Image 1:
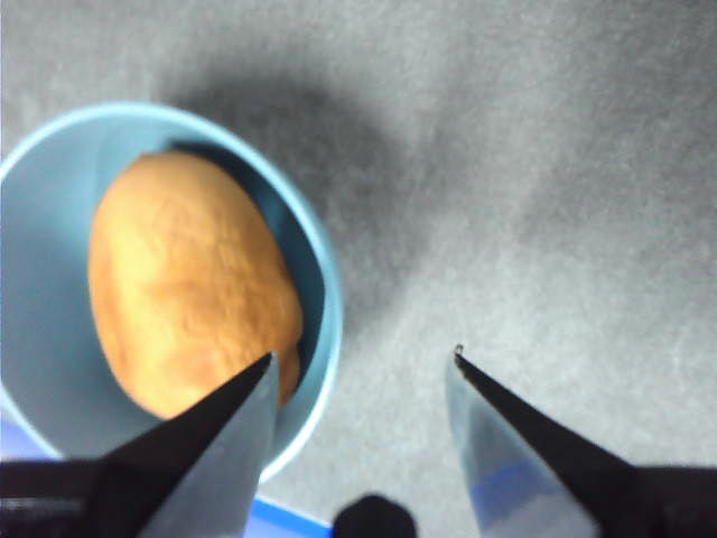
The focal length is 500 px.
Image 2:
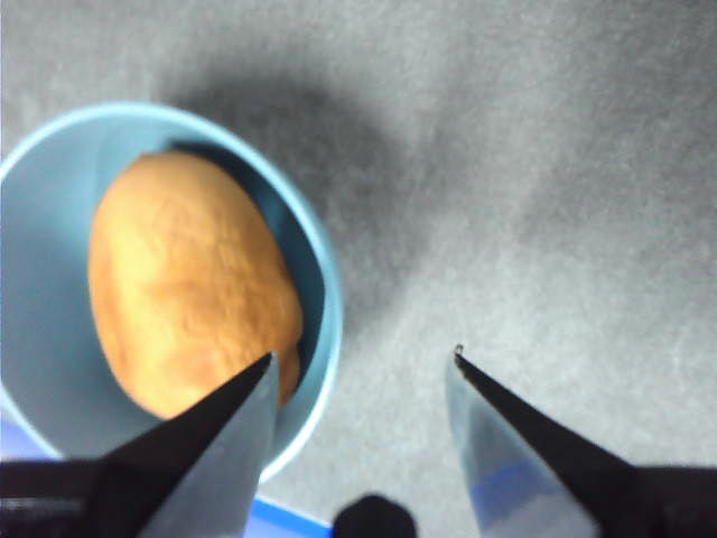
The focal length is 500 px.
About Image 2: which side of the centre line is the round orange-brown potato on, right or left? left
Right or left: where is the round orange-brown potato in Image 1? left
